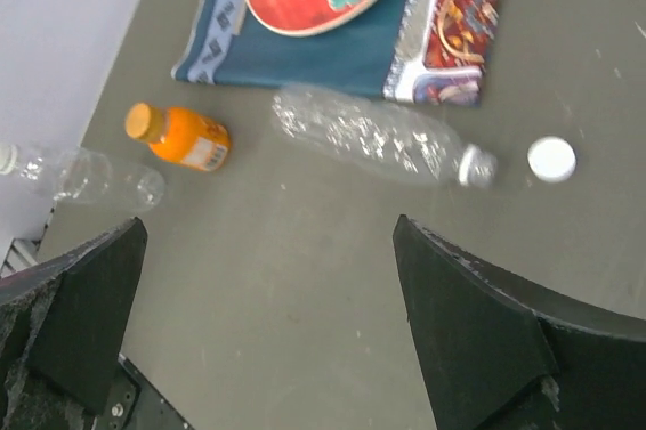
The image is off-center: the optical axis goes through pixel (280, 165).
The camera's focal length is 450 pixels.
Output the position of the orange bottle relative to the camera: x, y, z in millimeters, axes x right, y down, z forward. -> (-110, -34, 484)
